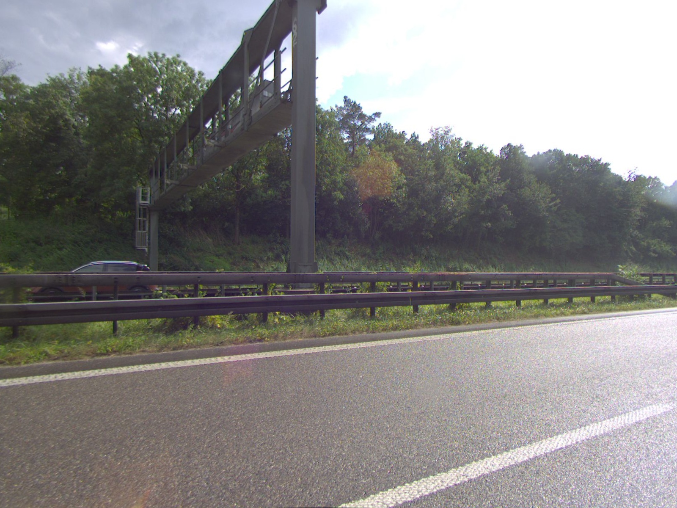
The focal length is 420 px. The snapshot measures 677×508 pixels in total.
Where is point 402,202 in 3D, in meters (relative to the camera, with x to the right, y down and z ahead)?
(7.00, -5.50, 46.17)

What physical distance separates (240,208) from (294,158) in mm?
30898

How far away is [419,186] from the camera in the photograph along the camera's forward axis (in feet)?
159

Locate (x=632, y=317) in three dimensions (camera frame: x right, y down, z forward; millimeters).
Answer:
(7576, 1575, 10974)

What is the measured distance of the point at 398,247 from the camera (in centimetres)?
4619

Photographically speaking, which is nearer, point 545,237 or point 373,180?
point 373,180

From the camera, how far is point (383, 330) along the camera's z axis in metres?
8.57

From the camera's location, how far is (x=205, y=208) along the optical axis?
3783 cm

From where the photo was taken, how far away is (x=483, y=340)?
24.3ft

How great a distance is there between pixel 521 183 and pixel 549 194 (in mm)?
9895

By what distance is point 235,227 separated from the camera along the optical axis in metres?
36.8

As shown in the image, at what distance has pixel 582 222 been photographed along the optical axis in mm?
65733

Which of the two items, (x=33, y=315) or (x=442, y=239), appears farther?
(x=442, y=239)

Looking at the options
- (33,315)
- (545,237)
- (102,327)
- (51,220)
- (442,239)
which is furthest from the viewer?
(545,237)

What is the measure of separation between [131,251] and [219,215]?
16.2m

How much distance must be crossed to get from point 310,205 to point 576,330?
244 inches

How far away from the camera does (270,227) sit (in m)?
40.7

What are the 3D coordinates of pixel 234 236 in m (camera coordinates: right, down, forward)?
(-9.30, -1.54, 36.87)

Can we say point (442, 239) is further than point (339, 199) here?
Yes

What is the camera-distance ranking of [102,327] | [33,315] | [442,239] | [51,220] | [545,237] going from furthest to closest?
[545,237], [442,239], [51,220], [102,327], [33,315]

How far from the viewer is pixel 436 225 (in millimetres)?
52008

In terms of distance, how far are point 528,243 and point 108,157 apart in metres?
51.3

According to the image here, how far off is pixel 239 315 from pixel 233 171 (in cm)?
2883
